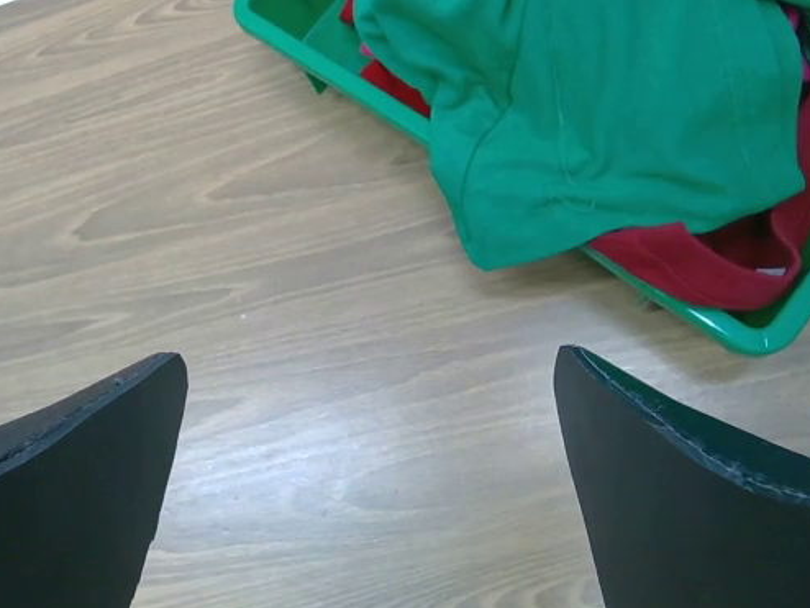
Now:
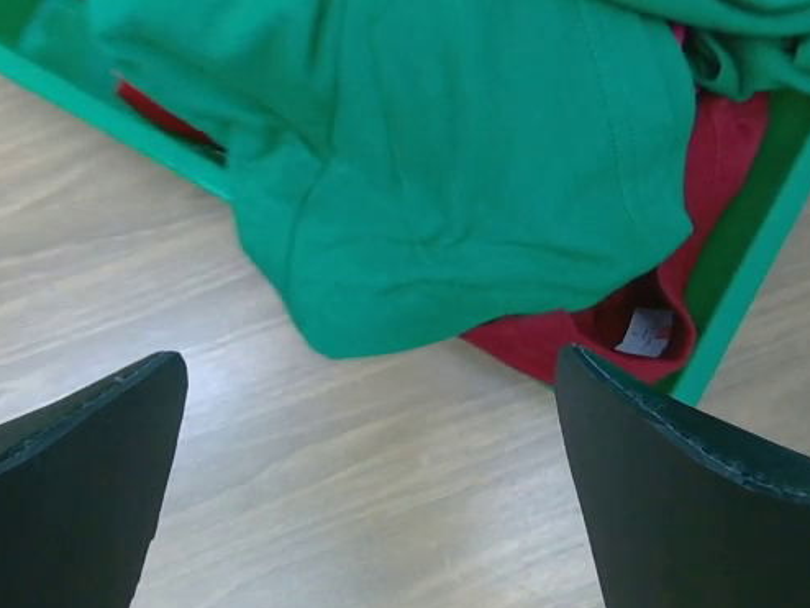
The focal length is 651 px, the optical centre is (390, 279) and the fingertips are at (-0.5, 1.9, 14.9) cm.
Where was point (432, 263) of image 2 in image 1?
[576, 185]
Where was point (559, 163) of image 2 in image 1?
[684, 105]
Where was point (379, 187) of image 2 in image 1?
[541, 132]
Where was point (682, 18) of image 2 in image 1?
[791, 0]
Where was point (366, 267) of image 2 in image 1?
[524, 184]
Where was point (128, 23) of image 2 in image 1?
out of view
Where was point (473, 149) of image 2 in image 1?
[616, 92]
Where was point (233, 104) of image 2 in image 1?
[444, 61]
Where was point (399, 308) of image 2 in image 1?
[546, 220]
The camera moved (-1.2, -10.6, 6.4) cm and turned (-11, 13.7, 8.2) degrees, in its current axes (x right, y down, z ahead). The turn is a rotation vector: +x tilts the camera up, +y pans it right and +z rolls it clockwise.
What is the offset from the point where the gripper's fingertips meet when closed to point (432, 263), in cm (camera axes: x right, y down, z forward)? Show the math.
In image 1: (576, 185)
Lens distortion: small
Corrected for the turn = (576, 185) rotated by (11, -13.7, -8.2) degrees = (396, 43)
Parallax in y = 43 - 263 = -220 px
Pixels from centre = 43 - 279 = -236 px
Depth = (focal length × move down - pixels from centre × move ahead) / parallax = (651 × (-10.6) - (-236) × 6.4) / (-220) = (-6900.6 - (-1510.4)) / (-220) = -5390.2 / (-220) = 24.5 cm
Right of the camera = (x - centre x) × depth / focal length = (432 - 390) × 24.5 / 651 = 1.6 cm
Down from the camera = (y - centre y) × depth / focal length = (263 - 279) × 24.5 / 651 = -0.6 cm
Offset = (right, down, depth) - fingertips = (1.6, -0.6, 24.5) - (-0.5, 1.9, 14.9) = (2.1, -2.5, 9.6) cm
Would the fingertips close on that exact spot? no
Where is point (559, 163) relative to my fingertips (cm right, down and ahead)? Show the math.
In image 1: (684, 105)
Lens distortion: small
Corrected for the turn = (684, 105) rotated by (11, -13.7, -8.2) degrees = (491, -50)
Parallax in y = -50 - 163 = -213 px
Pixels from centre = -50 - 279 = -329 px
Depth = (focal length × move down - pixels from centre × move ahead) / parallax = (651 × (-10.6) - (-329) × 6.4) / (-213) = (-6900.6 - (-2105.6)) / (-213) = -4795 / (-213) = 22.5 cm
Right of the camera = (x - centre x) × depth / focal length = (559 - 390) × 22.5 / 651 = 5.8 cm
Down from the camera = (y - centre y) × depth / focal length = (163 - 279) × 22.5 / 651 = -4.0 cm
Offset = (right, down, depth) - fingertips = (5.8, -4.0, 22.5) - (-0.5, 1.9, 14.9) = (6.3, -5.9, 7.6) cm
Would the fingertips close on that exact spot? no
